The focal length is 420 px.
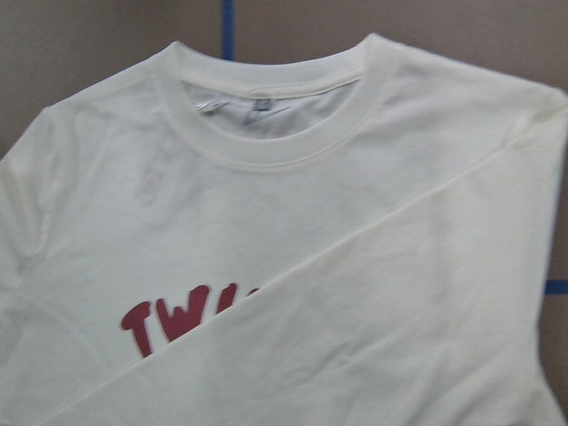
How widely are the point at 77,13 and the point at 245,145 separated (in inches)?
8.34

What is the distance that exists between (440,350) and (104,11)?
1.314 feet

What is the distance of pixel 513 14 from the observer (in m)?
0.304

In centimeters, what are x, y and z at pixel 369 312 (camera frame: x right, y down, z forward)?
(6.2, 7.1, 30.3)

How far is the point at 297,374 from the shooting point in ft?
1.024

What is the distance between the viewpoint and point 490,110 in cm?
30.2

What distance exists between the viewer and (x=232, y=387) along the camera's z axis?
0.322 m

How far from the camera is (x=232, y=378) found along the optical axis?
1.058 feet

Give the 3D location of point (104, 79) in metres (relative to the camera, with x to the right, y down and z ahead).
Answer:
(-0.160, -0.119, 0.377)

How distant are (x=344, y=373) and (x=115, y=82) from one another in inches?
12.17

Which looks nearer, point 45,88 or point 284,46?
point 284,46

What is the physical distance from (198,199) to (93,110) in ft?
0.430

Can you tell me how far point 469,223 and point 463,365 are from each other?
98 millimetres

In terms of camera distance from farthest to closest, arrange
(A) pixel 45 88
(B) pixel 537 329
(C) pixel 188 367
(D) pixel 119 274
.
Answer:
1. (A) pixel 45 88
2. (D) pixel 119 274
3. (C) pixel 188 367
4. (B) pixel 537 329

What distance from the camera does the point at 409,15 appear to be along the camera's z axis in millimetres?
321

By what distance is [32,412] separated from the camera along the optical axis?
1.200 ft

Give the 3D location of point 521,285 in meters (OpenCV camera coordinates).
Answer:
(0.160, 0.049, 0.282)

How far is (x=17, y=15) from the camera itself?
40.6cm

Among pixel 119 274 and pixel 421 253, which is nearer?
pixel 421 253

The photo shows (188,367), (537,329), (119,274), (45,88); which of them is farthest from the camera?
(45,88)

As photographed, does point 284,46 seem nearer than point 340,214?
No

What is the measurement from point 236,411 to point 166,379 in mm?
62

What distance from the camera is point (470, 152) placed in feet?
0.993
